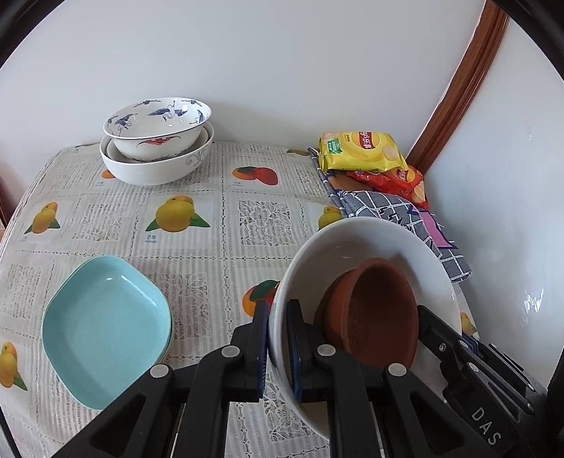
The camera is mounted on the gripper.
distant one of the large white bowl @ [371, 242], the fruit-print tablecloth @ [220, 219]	The fruit-print tablecloth.
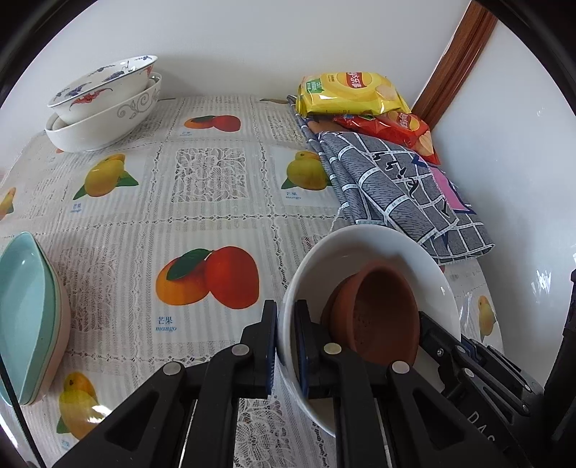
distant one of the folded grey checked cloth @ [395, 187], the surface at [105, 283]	The folded grey checked cloth @ [395, 187].
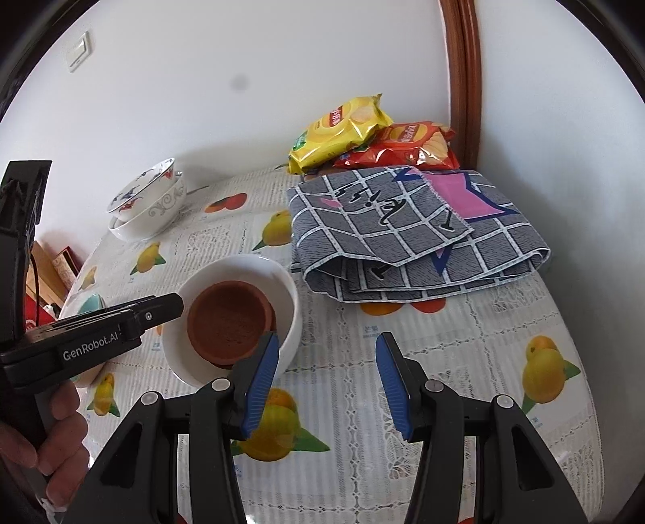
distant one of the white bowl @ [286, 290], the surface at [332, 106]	The surface at [332, 106].
